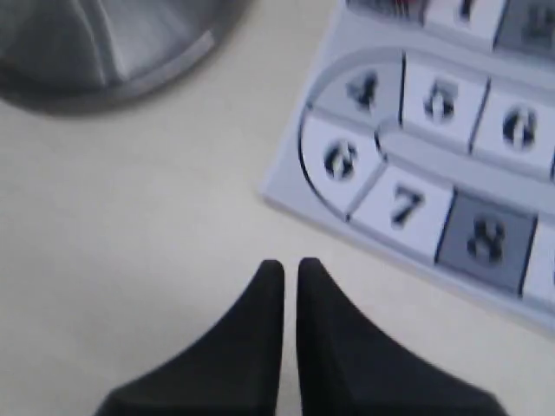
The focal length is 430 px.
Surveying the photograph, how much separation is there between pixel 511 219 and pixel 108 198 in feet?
0.81

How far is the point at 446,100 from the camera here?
271 millimetres

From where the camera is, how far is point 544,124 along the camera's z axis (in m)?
0.26

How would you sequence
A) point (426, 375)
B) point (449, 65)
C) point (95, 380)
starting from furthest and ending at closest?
1. point (449, 65)
2. point (95, 380)
3. point (426, 375)

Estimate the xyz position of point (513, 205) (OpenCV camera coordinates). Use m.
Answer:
(0.139, 0.009, 0.252)

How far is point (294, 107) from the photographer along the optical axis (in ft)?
0.93

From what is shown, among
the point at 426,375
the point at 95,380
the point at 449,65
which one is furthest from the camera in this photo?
the point at 449,65

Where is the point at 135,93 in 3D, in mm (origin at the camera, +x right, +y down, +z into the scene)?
(-94, -65, 286)

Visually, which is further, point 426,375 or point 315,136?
point 315,136

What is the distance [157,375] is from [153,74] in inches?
10.08

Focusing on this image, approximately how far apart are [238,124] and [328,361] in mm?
231

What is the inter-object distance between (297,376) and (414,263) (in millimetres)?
93

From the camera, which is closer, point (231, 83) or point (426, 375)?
point (426, 375)

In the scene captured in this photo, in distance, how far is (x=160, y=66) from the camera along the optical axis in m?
0.29

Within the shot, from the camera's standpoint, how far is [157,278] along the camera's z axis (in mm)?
261

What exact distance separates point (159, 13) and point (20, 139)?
13.0cm

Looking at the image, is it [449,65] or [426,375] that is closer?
[426,375]

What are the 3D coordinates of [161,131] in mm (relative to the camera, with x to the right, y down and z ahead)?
(-77, -40, 288)

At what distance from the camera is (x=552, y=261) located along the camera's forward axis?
0.24 m

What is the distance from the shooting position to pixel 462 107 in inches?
10.59

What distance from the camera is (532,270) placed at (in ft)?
0.80

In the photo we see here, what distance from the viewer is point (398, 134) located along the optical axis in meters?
0.27

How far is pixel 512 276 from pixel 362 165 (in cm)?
10.5
